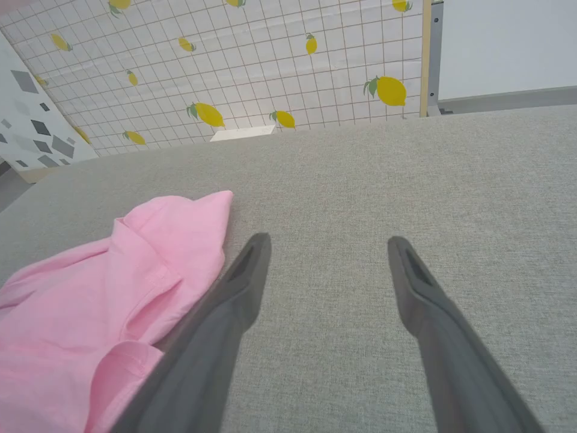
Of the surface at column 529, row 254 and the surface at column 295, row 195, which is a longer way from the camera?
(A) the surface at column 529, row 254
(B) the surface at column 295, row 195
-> (B)
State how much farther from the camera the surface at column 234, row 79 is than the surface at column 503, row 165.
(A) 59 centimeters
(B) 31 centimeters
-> (A)
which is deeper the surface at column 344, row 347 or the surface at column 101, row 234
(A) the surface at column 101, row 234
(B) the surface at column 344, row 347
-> (A)
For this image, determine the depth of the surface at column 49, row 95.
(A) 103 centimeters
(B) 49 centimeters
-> (A)
